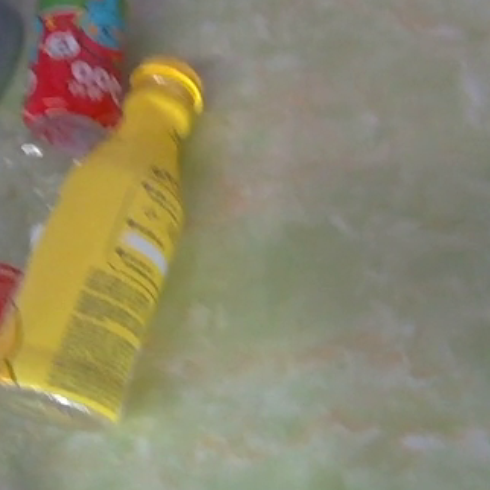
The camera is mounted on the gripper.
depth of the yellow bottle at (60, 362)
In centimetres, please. 23.9cm
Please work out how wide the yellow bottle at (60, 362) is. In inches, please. 2.4in
